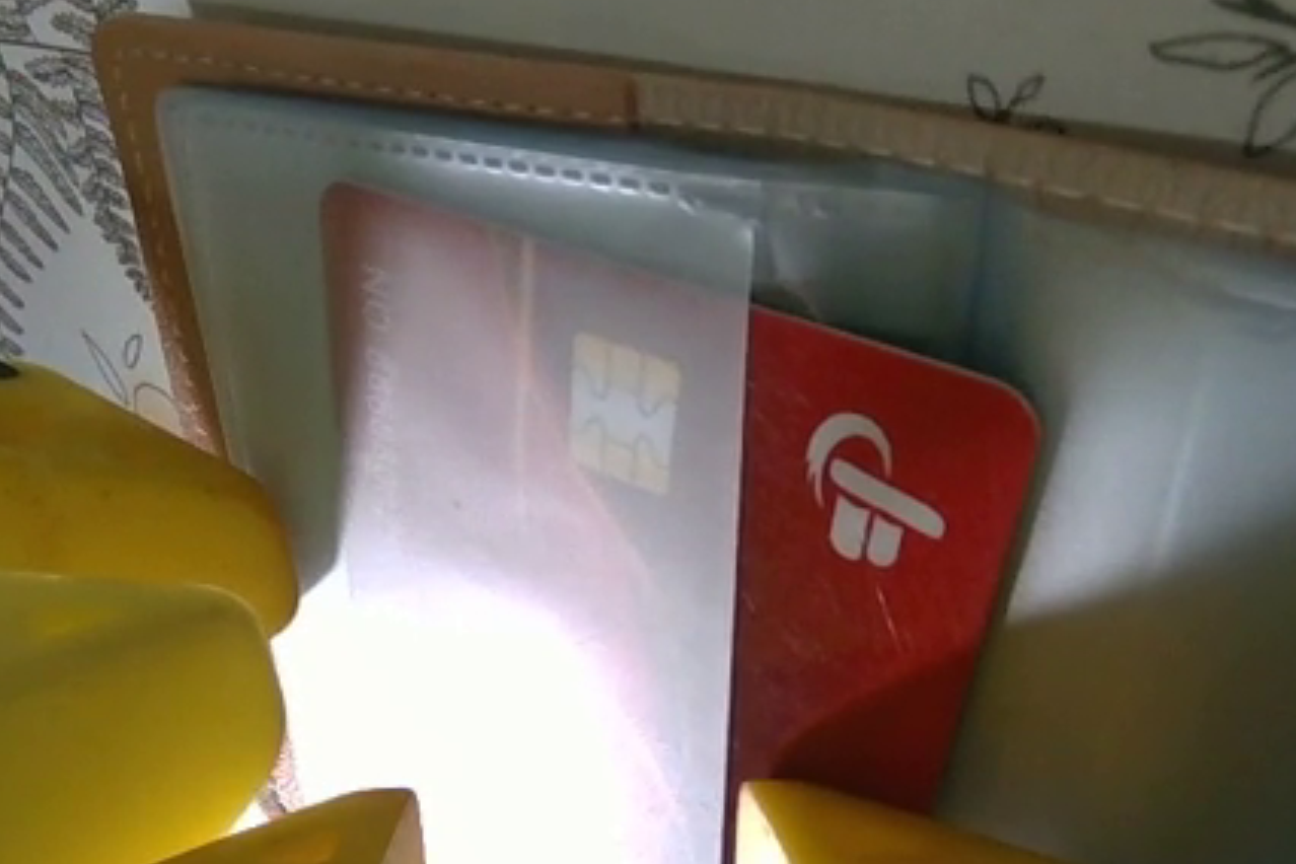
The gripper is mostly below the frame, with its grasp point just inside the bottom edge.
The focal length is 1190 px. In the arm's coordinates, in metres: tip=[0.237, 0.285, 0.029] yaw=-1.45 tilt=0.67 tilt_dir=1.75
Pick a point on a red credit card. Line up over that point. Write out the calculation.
Red credit card: at (880, 543)
Spot straight below the gripper: (679, 741)
Offset right in the image ≈ 0.015 m
Offset up in the image ≈ 0.027 m
Image right, in the arm's axes = (cos(yaw), sin(yaw)) = (cos(-1.45), sin(-1.45)) = (0.121, -0.993)
Image up, in the arm's axes = (-sin(yaw), cos(yaw)) = (0.993, 0.121)
Move = offset right × image right + offset up × image up = 0.015 × (0.121, -0.993) + 0.027 × (0.993, 0.121) = (0.029, -0.012) m
Target = tip + move = (0.237, 0.285) + (0.029, -0.012) = (0.266, 0.273) m
Distance to move = √(0.029² + (-0.012)²) = 0.031 m
Already lined up (within 0.02 m)? 0.031 ≥ 0.02, so no
